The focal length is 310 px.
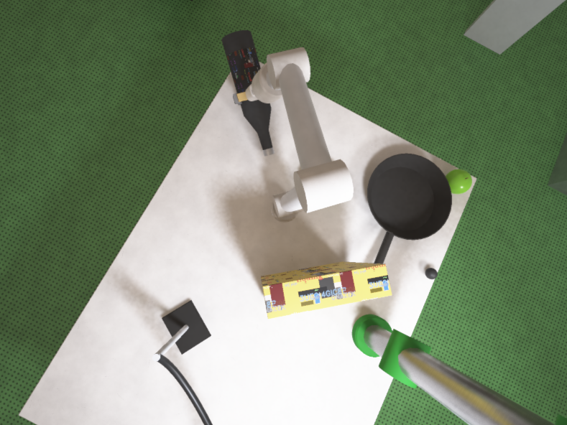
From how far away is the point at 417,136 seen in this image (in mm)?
1717

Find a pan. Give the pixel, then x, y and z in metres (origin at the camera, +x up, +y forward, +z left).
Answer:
(408, 199), at (0.038, 0.873, -0.356)

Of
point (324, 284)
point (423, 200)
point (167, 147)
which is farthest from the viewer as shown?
point (167, 147)

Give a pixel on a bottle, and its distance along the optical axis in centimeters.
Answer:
(243, 77), 75.2 centimeters

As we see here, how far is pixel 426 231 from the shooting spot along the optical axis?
83.7 cm

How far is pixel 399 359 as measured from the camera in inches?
23.22

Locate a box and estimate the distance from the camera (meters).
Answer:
(323, 287), 0.546 meters

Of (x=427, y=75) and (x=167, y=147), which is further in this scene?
(x=427, y=75)

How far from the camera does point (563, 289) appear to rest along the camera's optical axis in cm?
166.2

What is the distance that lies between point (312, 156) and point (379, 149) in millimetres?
553

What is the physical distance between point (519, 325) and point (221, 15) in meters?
2.331

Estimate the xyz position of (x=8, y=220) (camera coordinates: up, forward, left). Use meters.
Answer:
(-0.040, 1.468, 1.318)

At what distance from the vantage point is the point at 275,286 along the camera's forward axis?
0.539 meters

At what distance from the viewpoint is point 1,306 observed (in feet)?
4.634

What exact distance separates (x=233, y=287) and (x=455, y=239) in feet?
4.450

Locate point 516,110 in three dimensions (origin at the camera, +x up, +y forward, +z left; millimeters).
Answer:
(596, 1795, -1365)

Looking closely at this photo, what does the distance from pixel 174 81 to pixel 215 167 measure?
106.3cm

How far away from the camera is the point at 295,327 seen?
79.9 cm

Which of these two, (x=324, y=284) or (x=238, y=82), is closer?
(x=324, y=284)

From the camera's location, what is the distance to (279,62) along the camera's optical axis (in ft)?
1.657
